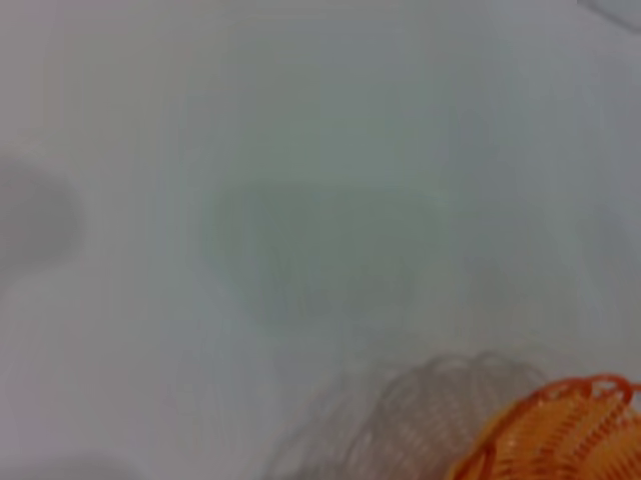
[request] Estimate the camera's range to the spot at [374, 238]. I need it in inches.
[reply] Looks like 10.0 in.
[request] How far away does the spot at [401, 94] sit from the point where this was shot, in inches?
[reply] The spot at [401, 94] sits about 11.4 in away.
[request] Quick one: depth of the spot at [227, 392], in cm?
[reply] Roughly 19.3 cm.
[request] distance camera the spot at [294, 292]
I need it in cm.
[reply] That's 22.0 cm.
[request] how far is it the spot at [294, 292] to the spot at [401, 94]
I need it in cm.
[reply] Roughly 12.2 cm in a straight line.
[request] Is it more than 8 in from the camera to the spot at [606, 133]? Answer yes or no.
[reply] Yes
